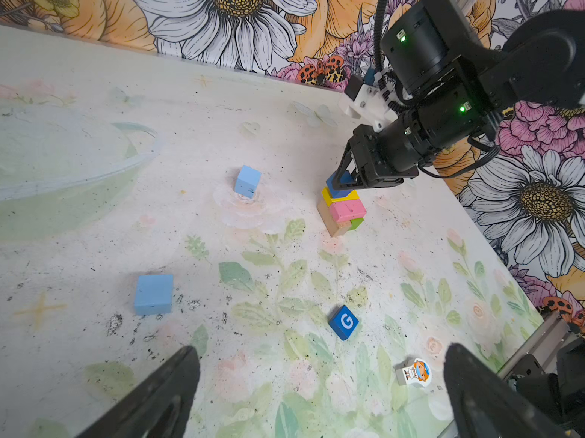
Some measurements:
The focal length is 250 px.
(1) Checking alignment with the light blue cube @ column 153, row 297: does the arm go left or right?
Solution: left
(2) Determine which is closer to the fingertips between the dark blue cube @ column 343, row 322 and the pink block.
Solution: the dark blue cube
(3) What is the remaining forward travel for the fingers to reach the light blue cube @ column 153, row 297? In mm, please.
Solution: roughly 130 millimeters
